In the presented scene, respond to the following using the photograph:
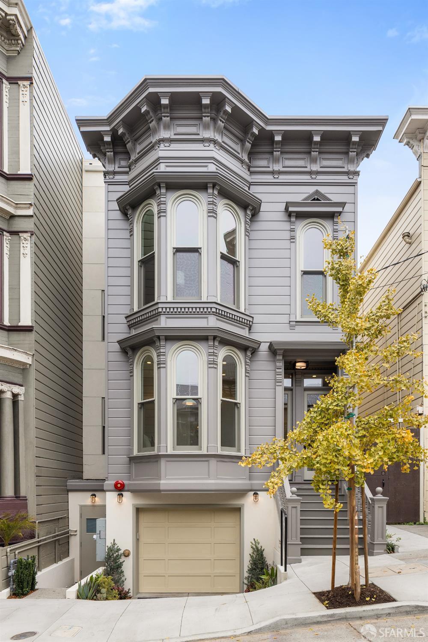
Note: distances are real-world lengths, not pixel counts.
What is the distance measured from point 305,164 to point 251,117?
1.87m

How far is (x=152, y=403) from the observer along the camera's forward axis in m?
13.2

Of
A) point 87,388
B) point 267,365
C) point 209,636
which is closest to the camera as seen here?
point 209,636

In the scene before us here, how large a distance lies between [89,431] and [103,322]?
3.34 metres

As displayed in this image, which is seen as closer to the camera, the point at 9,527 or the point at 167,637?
the point at 167,637

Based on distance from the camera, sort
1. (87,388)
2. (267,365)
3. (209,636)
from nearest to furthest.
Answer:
(209,636) → (267,365) → (87,388)

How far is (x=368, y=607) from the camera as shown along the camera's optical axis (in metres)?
8.09

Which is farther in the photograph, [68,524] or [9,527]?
[68,524]

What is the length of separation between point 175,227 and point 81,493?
6.86m

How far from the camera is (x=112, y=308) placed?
14094mm

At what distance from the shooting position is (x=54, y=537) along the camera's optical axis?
44.4 feet

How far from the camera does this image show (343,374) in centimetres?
1409

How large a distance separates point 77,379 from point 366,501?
941cm

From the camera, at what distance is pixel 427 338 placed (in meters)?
15.1

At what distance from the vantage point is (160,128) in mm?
13633

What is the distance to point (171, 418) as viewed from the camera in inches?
504

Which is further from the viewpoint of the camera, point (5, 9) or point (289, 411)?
point (289, 411)

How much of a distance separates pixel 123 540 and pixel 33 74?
1059 centimetres

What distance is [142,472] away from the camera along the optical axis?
1302 centimetres

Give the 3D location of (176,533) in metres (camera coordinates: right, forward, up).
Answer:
(-0.82, 13.20, -4.66)

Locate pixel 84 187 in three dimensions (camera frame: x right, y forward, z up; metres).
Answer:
(-4.22, 19.72, 4.36)

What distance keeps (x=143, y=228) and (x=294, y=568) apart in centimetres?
789

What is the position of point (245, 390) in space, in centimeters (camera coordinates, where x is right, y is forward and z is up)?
(72, 1366, -157)
